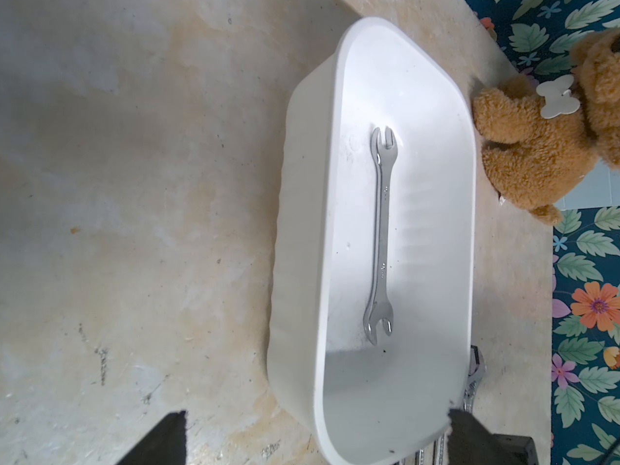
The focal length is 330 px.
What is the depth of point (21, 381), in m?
0.134
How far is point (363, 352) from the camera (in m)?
0.262
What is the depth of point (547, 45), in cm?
52.1
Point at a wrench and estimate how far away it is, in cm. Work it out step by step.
Position in the image: (380, 314)
Edges: (378, 326), (383, 142)
Size in the image = √((383 − 378)² + (326 − 142)²) = 184 px
Physical size ≈ 14.4 cm
Distance from the camera = focal length × physical size / size in the image = 330 × 14.4 / 184 = 25.8 cm
